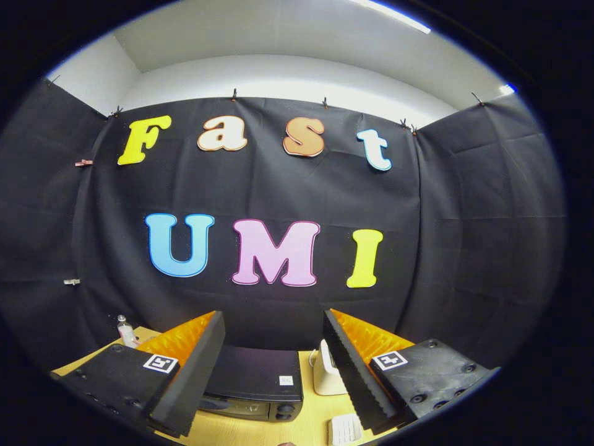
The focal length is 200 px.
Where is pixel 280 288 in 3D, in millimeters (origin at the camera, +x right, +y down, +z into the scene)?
(-66, 325, 838)

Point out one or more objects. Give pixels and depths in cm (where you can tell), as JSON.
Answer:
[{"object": "pale wooden worktop", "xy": [247, 430]}, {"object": "small bottle", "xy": [126, 331], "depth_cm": 41.6}, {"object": "table", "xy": [314, 422]}, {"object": "black toaster oven", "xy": [254, 383]}]

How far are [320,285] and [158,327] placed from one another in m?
0.854

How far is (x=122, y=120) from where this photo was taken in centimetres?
75.2

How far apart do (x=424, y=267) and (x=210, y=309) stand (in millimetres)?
1097

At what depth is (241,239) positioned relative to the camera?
0.837m

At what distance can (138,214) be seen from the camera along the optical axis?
762mm

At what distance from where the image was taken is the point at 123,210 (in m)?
0.742

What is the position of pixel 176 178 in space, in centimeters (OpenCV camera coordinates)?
(-55.4, -24.7, 80.9)

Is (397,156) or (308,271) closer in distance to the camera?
(308,271)

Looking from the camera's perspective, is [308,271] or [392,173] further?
[392,173]

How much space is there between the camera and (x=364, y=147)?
1.001 m

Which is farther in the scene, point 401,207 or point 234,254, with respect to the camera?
point 401,207

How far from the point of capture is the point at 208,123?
2.830 feet

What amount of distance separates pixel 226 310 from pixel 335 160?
0.967 meters

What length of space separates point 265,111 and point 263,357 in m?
1.299

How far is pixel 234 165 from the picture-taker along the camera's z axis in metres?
0.868

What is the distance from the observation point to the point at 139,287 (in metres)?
0.713
